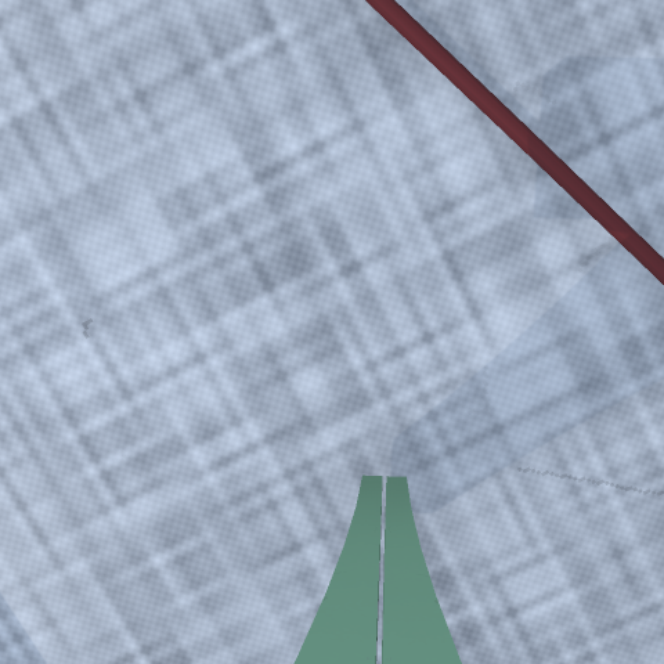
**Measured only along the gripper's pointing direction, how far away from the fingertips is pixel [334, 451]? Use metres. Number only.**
0.006

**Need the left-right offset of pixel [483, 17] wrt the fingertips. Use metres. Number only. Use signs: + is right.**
0.018

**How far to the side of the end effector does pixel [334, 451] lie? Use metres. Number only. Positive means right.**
-0.010

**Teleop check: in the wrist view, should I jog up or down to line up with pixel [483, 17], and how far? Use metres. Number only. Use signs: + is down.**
-0.093

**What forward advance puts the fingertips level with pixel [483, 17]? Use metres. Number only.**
0.007

